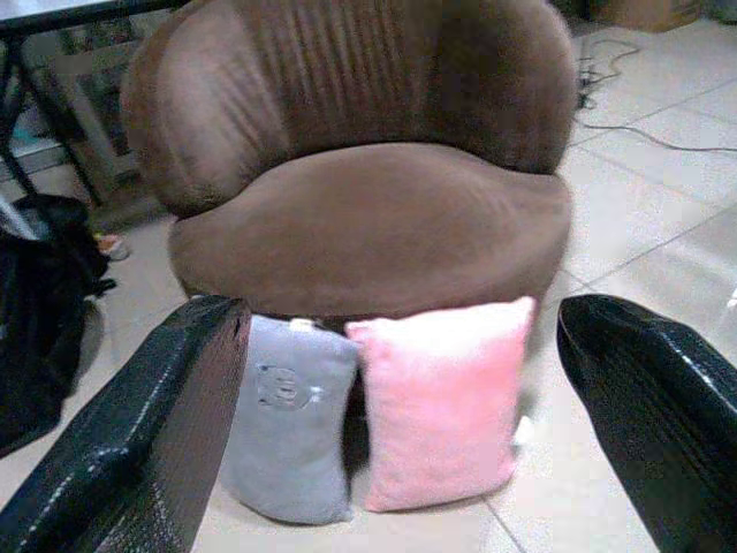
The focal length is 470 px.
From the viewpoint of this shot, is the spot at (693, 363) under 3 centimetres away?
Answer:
no
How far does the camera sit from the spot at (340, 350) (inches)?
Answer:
The spot at (340, 350) sits about 24.9 inches away.
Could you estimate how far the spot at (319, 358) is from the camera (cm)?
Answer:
That's 63.1 centimetres.
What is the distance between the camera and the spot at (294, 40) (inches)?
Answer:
Depth: 38.2 inches.
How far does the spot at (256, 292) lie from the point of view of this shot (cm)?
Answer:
Around 72.2 centimetres.
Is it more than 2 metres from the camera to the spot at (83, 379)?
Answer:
no
